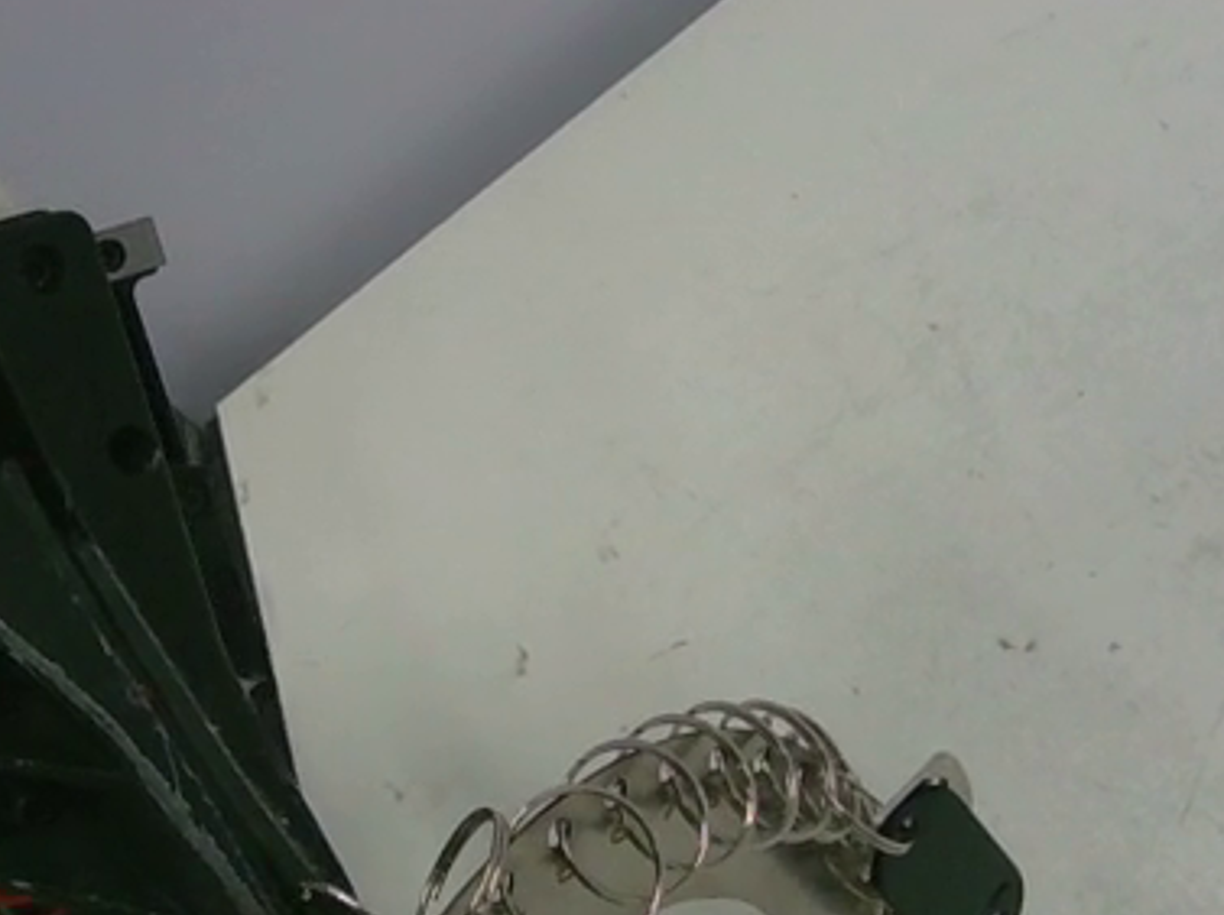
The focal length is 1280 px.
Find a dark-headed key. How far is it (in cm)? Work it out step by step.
Pixel: (956, 884)
Edge pixels: (900, 914), (995, 840)
Size in the image = √((995 - 900)² + (914 - 840)²) = 120 px
Actual size ≈ 1.8 cm
Depth = focal length · actual size / size in the image = 1280 · 1.8 / 120 = 19.2 cm
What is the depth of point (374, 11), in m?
0.654
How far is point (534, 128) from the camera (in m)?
0.706
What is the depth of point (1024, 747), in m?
0.288
